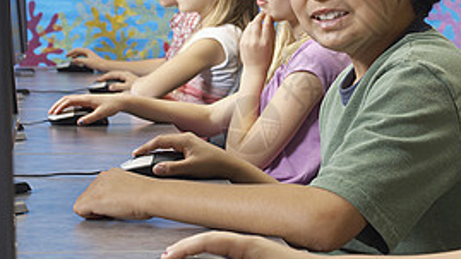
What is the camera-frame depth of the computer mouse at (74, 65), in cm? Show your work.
Edges: (55, 68), (92, 69)
Actual size parallel to the image plane ≈ 15.2 cm
Size in the image = sqrt((92 - 55)^2 + (69 - 68)^2) = 37 px
Focal length ≈ 920 px
Depth = focal length * actual size / size in the image = 920 * 15.2 / 37 = 377.9 cm
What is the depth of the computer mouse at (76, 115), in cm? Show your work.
Edges: (47, 118), (108, 119)
Actual size parallel to the image plane ≈ 14.4 cm
Size in the image = sqrt((108 - 47)^2 + (119 - 118)^2) = 61 px
Depth = focal length * actual size / size in the image = 920 * 14.4 / 61 = 217.2 cm
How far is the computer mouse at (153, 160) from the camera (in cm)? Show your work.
Edges: (125, 171), (182, 153)
Actual size parallel to the image plane ≈ 9.2 cm
Size in the image = sqrt((182 - 125)^2 + (171 - 153)^2) = 60 px
Depth = focal length * actual size / size in the image = 920 * 9.2 / 60 = 141.1 cm
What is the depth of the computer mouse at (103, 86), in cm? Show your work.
Edges: (88, 91), (119, 89)
Actual size parallel to the image plane ≈ 9.8 cm
Size in the image = sqrt((119 - 88)^2 + (91 - 89)^2) = 31 px
Depth = focal length * actual size / size in the image = 920 * 9.8 / 31 = 290.8 cm
